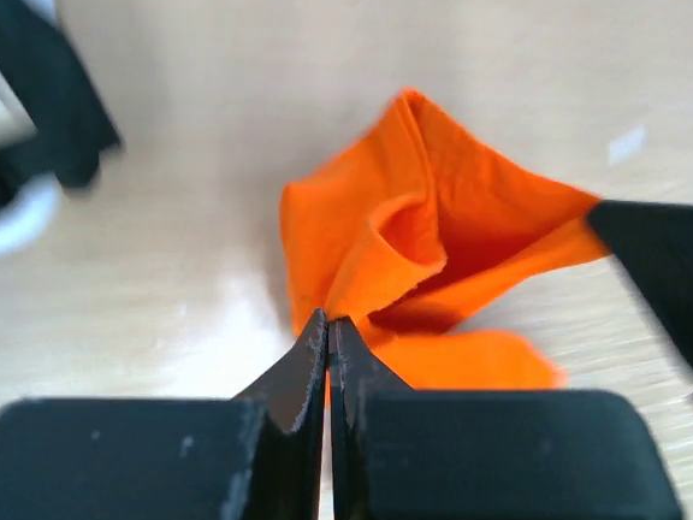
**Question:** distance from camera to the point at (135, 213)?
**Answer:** I'd estimate 0.347 metres.

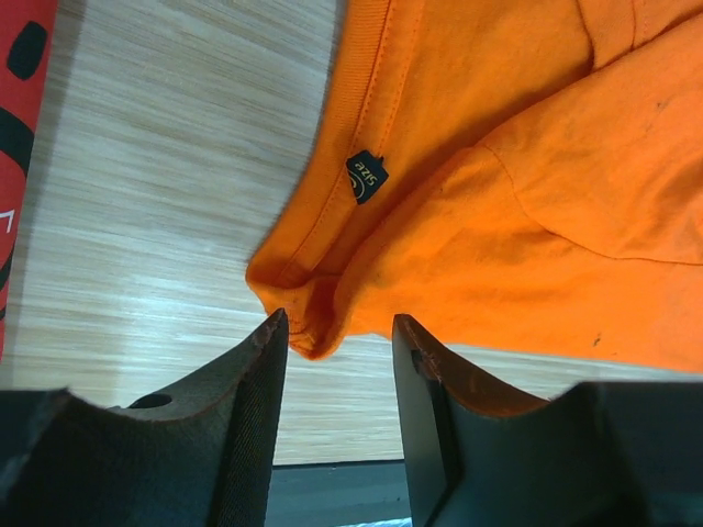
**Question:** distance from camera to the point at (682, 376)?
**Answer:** I'd estimate 0.361 metres.

